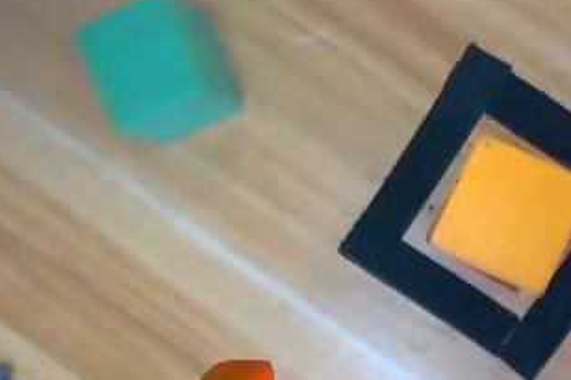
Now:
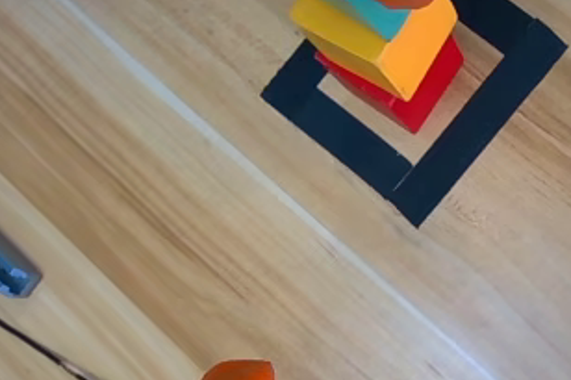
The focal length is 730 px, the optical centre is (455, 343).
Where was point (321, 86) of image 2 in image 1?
[407, 239]
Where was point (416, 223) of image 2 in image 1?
[530, 378]
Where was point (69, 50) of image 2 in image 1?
[100, 210]
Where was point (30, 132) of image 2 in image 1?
[69, 304]
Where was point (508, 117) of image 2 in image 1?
out of view
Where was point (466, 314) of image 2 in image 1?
out of view
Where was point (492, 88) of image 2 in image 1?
out of view
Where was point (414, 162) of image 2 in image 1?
[521, 315]
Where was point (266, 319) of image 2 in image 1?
out of view
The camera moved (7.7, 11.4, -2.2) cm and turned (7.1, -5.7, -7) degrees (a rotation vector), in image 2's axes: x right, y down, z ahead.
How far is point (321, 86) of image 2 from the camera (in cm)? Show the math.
In image 1: (407, 239)
Lens distortion: small
With the camera's turn undone = (407, 239) rotated by (-7.1, 5.7, 7) degrees = (487, 329)
Parallax in y = 329 - 86 = 243 px
Pixels from centre = 329 - 343 = -14 px
Depth = (focal length * move down - pixels from centre * move ahead) / parallax = (730 * 11.4 - (-14) * (-2.2)) / 243 = (8322 - 30.8) / 243 = 8291.2 / 243 = 34.1 cm
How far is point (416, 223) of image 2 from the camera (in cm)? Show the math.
In image 1: (530, 378)
Lens distortion: small
With the camera's turn undone = (530, 378) rotated by (-7.1, 5.7, 7) degrees = (595, 485)
Parallax in y = 485 - 223 = 262 px
Pixels from centre = 485 - 343 = 142 px
Depth = (focal length * move down - pixels from centre * move ahead) / parallax = (730 * 11.4 - 142 * (-2.2)) / 262 = (8322 - (-312.4)) / 262 = 8634.4 / 262 = 33.0 cm
